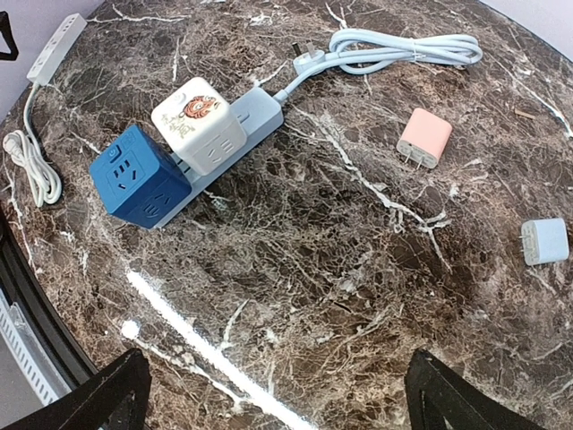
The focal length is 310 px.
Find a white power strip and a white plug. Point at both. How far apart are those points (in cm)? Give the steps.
White power strip: pixel (70, 29), depth ≈ 41.6 cm
White plug: pixel (195, 120), depth ≈ 22.3 cm
Gap in the image plane ≈ 43.5 cm
Depth gap = 41.6 − 22.3 = 19.3 cm
Total distance = √(gap in the image plane² + depth gap²) = √(43.5² + 19.3²) = 47.6 cm
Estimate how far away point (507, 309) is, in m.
0.22
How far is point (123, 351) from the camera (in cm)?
27.4
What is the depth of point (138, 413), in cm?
8.0
